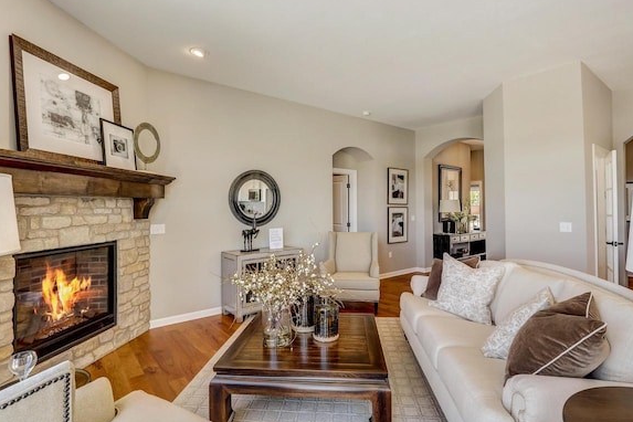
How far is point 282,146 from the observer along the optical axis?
4.63 meters

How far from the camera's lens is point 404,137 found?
630 centimetres

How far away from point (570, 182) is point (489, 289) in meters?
2.07

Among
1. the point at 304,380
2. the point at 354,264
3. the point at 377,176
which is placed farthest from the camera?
the point at 377,176

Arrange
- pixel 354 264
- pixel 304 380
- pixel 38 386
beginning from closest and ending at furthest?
pixel 38 386 < pixel 304 380 < pixel 354 264

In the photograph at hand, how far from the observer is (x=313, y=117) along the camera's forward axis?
4.96 meters

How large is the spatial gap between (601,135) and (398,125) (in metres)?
3.00

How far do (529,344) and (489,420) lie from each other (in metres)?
0.39

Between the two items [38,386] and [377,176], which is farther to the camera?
[377,176]

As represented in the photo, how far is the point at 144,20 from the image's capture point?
268 cm

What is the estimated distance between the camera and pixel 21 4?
226 cm

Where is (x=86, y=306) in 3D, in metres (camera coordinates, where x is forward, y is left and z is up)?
(2.93, 2.03, -0.84)

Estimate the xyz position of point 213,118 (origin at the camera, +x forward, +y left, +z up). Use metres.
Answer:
(4.05, 1.28, 1.16)

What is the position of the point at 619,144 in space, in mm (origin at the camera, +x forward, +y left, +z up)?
(4342, -4203, 930)

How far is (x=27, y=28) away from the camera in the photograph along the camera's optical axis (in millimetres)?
2301

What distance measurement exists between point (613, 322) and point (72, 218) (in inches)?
141

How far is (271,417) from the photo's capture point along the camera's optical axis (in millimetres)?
2095

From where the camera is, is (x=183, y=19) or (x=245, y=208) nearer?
(x=183, y=19)

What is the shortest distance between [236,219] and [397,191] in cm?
327

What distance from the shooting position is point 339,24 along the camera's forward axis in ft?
8.85

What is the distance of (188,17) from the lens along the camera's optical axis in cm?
262

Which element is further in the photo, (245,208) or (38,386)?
(245,208)

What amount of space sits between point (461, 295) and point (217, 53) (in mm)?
3186
